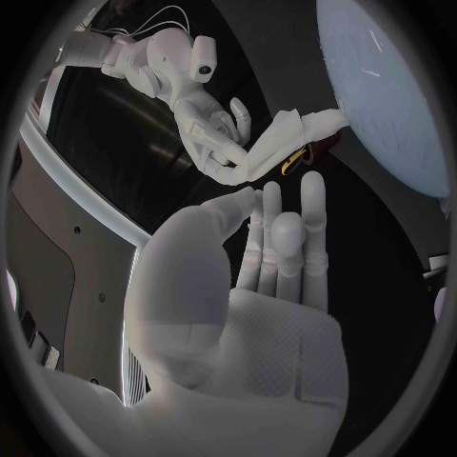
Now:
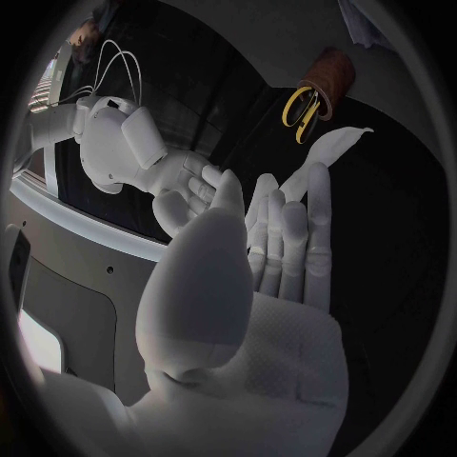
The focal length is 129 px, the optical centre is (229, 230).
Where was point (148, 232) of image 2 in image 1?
[122, 206]
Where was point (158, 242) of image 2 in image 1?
[131, 220]
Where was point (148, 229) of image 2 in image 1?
[122, 204]
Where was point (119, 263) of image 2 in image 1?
[87, 227]
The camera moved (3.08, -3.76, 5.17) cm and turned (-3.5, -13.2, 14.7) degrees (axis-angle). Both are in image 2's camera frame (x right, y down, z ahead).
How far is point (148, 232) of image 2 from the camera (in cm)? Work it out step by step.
In image 1: (122, 206)
Lens distortion: too large to triangulate
Estimated depth ~ 138.8 cm
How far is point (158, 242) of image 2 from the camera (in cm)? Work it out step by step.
In image 1: (131, 220)
Lens distortion: too large to triangulate
Estimated depth ~ 148.0 cm
